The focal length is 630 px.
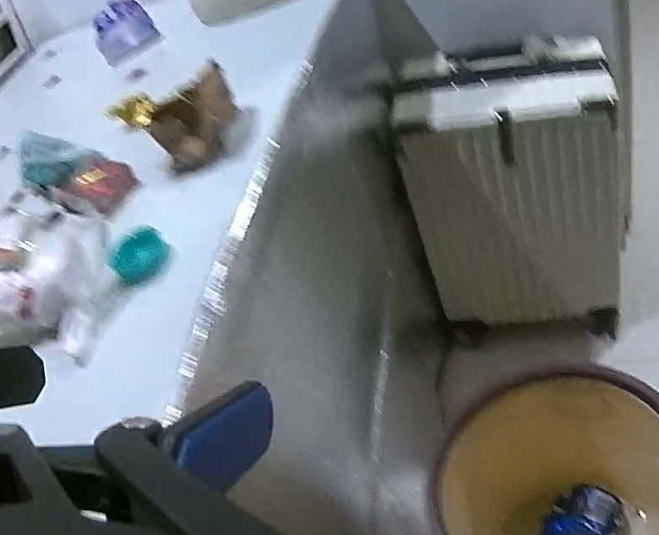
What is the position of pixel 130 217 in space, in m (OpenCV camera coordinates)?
(-0.189, -0.044, 0.570)

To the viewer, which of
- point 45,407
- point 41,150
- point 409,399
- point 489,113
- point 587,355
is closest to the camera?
point 45,407

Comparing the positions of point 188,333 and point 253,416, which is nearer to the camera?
point 253,416

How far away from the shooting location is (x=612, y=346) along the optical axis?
1.126 meters

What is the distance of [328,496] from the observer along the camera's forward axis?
0.591 meters

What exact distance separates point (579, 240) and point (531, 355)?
0.289 meters

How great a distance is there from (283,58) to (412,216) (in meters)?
0.460

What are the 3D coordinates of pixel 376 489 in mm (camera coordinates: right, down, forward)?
(47, 266, 724)

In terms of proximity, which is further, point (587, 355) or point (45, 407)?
point (587, 355)

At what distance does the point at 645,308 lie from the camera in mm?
1151

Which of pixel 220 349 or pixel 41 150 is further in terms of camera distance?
pixel 41 150

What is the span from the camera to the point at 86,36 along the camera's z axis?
1.063m

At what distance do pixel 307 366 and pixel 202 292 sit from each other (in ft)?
0.562

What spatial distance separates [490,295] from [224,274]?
2.508ft

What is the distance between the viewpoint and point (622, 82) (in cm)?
99.8

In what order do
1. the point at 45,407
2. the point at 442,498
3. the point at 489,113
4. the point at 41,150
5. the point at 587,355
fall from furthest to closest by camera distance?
the point at 587,355
the point at 489,113
the point at 41,150
the point at 442,498
the point at 45,407

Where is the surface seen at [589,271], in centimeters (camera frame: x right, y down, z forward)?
(45.5, 0.9, 104.2)

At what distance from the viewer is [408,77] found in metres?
0.997

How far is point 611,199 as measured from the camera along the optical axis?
2.994 feet

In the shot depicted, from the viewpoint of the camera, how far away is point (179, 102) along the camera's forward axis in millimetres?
591

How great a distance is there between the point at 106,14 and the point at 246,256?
23.61 inches

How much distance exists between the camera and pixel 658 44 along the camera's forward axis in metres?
1.762

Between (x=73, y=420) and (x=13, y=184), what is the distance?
0.429 meters
